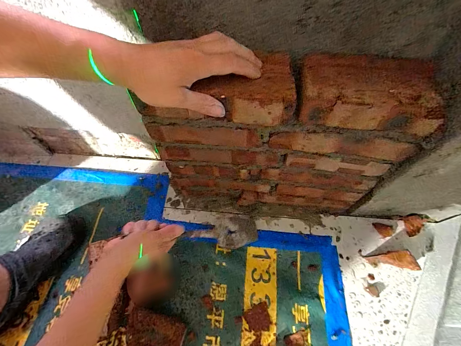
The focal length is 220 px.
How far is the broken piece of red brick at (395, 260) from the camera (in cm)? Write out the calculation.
Endpoints: (361, 256), (417, 262)
Real size: about 11.7 cm
Size in the image = sqrt((417 - 361)^2 + (262 - 256)^2) = 56 px
Distance = focal length * real size / size in the image = 220 * 11.7 / 56 = 46.0 cm
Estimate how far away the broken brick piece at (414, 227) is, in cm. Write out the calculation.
Endpoints: (413, 214), (413, 237)
Real size: about 5.1 cm
Size in the image = 237 - 214 = 23 px
Distance = focal length * real size / size in the image = 220 * 5.1 / 23 = 48.8 cm
